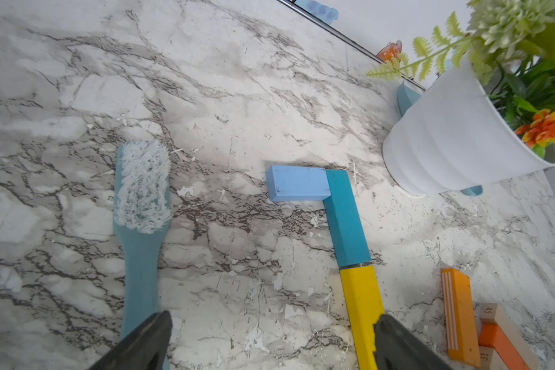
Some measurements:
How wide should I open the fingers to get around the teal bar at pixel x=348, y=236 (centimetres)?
It's about 3.2 cm across.
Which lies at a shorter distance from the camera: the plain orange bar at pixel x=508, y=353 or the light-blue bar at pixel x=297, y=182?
The light-blue bar.
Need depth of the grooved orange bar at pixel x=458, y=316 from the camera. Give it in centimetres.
22.9 cm, roughly.
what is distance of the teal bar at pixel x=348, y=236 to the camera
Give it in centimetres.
20.6 cm or so.
